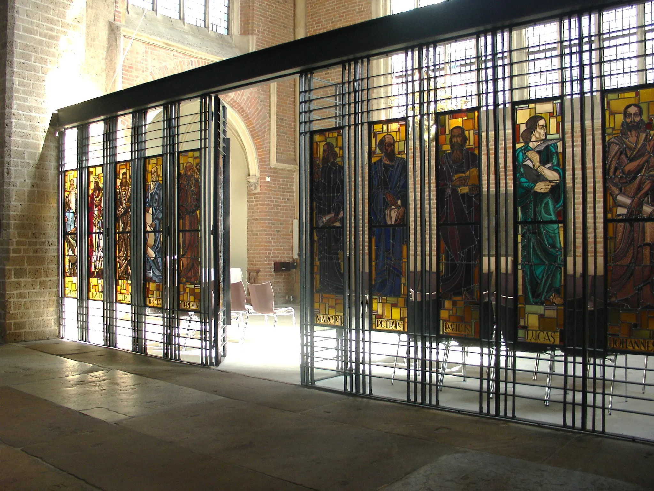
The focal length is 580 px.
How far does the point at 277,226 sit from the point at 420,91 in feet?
31.3

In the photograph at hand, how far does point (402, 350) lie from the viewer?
22.8 feet

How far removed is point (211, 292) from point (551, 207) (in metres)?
3.74

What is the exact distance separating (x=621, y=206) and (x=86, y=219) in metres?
6.66

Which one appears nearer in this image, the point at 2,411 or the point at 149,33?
the point at 2,411

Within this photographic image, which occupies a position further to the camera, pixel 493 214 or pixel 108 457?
pixel 493 214

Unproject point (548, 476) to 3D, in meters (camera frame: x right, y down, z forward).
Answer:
(1.18, 1.23, 3.12)

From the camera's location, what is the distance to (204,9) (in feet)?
42.7

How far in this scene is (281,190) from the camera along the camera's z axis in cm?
1412

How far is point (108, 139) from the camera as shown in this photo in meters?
7.63

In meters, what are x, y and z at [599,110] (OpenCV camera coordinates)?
(4.55, -2.25, 9.74)

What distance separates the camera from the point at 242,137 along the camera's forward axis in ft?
44.3

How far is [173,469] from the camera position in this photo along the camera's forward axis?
332cm

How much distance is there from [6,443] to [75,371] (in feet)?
7.50

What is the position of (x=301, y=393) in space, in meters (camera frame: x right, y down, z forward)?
(-0.22, 1.29, 5.08)

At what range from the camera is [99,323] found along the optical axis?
25.3 feet

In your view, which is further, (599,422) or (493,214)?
(493,214)

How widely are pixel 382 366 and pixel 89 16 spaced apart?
850cm

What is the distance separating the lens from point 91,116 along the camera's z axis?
771 centimetres

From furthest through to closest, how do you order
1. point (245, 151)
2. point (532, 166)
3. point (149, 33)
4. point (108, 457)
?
1. point (245, 151)
2. point (149, 33)
3. point (532, 166)
4. point (108, 457)

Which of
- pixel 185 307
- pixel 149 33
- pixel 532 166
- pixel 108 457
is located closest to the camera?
pixel 108 457

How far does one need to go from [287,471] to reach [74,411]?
215cm

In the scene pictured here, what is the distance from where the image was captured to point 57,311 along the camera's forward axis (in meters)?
8.33
